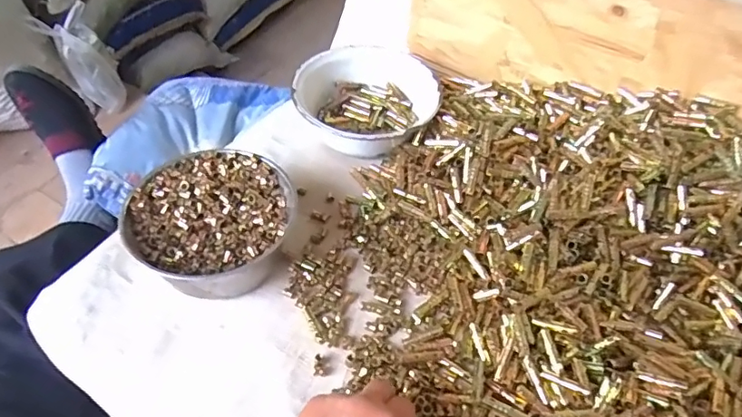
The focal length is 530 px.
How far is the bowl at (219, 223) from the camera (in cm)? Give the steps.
Edges: (118, 221), (294, 221)
True span ≈ 17.6 cm
Span in the image = 294 - 118 = 176 px
Distance from the camera = focal length * true span / span in the image = 530 * 17.6 / 176 = 53.0 cm
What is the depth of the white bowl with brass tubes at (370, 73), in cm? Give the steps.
Edges: (292, 99), (440, 99)
True span ≈ 18.8 cm
Span in the image = 440 - 292 = 148 px
Distance from the camera = focal length * true span / span in the image = 530 * 18.8 / 148 = 67.3 cm
